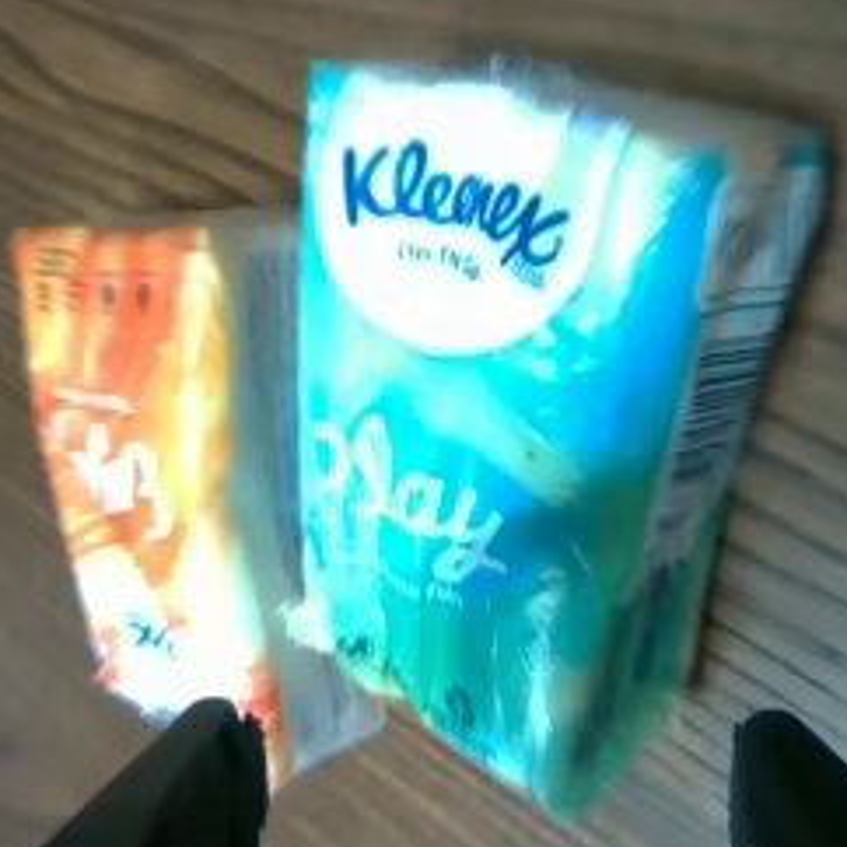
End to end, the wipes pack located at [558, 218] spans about 0.07 metres.
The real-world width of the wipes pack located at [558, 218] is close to 0.05 metres.
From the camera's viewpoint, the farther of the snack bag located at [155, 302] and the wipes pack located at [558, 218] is the snack bag.
